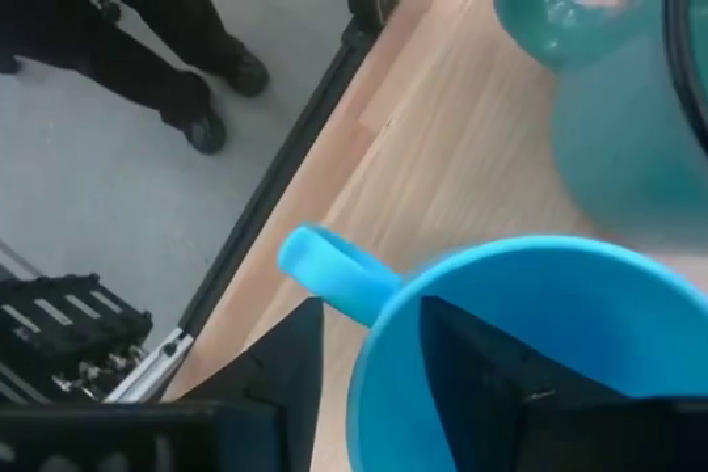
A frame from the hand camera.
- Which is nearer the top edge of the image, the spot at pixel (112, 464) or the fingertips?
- the fingertips
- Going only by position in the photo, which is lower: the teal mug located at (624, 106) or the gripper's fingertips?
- the gripper's fingertips
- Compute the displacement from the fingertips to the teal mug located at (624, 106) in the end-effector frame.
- right 6.9 cm, up 4.9 cm, forward 2.4 cm
